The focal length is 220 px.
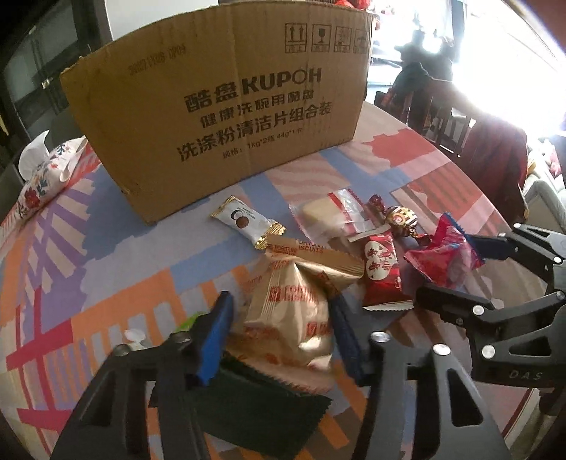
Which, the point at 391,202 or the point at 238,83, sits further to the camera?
the point at 391,202

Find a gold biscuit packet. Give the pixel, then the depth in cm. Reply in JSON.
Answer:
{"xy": [293, 314], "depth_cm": 8.6}

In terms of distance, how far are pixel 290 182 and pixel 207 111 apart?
9.5 centimetres

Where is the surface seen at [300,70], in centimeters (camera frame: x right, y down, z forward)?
(1.4, -12.2, 12.1)

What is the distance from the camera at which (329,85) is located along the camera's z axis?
0.142m

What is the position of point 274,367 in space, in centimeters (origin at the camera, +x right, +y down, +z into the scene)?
(-0.3, 5.7, 8.6)

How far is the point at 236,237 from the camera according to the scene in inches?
6.29

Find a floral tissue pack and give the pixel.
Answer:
(46, 173)

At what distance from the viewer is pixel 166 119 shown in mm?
106

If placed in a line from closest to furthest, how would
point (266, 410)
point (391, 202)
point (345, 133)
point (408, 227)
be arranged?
point (266, 410)
point (408, 227)
point (391, 202)
point (345, 133)

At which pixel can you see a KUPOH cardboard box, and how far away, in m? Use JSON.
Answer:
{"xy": [226, 105], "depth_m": 0.121}

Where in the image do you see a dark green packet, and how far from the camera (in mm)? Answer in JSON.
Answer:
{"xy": [261, 393], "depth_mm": 91}

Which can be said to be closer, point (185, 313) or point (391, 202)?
point (185, 313)

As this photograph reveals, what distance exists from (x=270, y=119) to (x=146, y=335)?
0.183 m

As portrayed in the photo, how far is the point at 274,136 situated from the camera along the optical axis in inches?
6.47

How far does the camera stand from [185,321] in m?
0.126

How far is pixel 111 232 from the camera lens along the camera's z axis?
0.552ft

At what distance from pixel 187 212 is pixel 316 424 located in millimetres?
180

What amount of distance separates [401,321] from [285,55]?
0.635 ft

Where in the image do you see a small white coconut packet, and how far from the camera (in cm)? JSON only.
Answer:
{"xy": [244, 220], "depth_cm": 15.6}

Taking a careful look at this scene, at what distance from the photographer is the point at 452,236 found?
4.92 inches

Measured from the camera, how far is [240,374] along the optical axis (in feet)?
0.311
